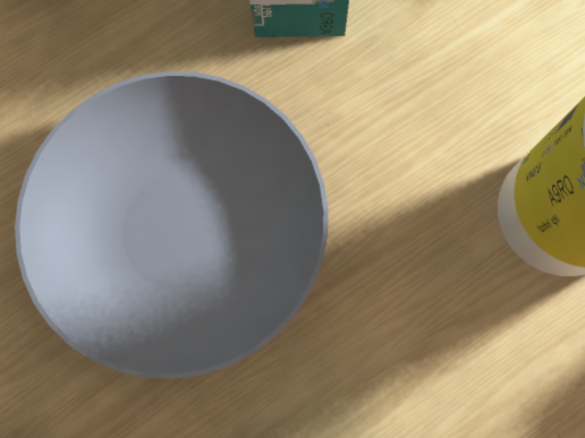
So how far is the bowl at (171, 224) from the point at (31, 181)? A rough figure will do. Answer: 94 millimetres.
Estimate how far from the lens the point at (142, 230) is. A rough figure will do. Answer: 495 millimetres.
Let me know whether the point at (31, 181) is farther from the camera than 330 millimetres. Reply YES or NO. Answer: YES.
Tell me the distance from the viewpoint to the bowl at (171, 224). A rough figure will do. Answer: 496 millimetres.
